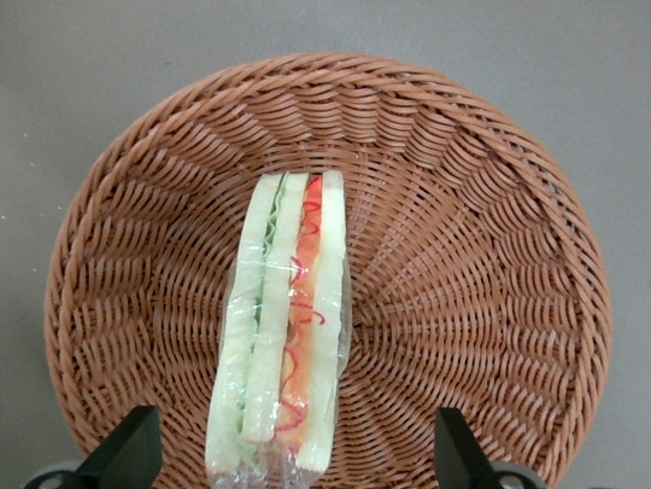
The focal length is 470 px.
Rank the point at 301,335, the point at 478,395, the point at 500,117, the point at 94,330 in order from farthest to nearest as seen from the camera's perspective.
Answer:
the point at 478,395 → the point at 94,330 → the point at 500,117 → the point at 301,335

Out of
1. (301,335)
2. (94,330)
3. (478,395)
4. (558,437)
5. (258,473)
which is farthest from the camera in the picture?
(478,395)

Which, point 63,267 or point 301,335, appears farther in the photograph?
point 63,267

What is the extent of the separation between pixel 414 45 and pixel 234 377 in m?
0.206

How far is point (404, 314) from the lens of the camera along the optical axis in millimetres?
278

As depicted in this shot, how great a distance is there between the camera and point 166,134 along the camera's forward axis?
0.759ft

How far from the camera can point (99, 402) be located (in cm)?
26.0

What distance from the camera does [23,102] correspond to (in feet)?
0.925

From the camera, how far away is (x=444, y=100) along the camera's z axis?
21.8cm

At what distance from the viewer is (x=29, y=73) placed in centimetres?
27.9

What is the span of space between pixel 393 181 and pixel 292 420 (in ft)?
0.489

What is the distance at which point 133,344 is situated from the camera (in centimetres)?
28.2

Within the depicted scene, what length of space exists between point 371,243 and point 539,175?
96mm

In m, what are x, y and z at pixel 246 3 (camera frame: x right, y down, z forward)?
(-0.044, -0.136, 0.270)

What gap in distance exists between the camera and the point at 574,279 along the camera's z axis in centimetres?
23.1

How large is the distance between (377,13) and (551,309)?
19.0 centimetres

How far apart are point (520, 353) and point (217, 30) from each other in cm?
25.7

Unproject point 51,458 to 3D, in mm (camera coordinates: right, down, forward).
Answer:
(-188, 146, 316)

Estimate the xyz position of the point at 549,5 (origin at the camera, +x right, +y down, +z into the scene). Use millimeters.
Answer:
(126, -134, 264)

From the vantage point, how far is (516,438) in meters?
0.261

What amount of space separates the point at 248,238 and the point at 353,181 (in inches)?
3.05

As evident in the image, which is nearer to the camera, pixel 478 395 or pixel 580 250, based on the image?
pixel 580 250

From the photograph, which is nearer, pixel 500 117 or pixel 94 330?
pixel 500 117
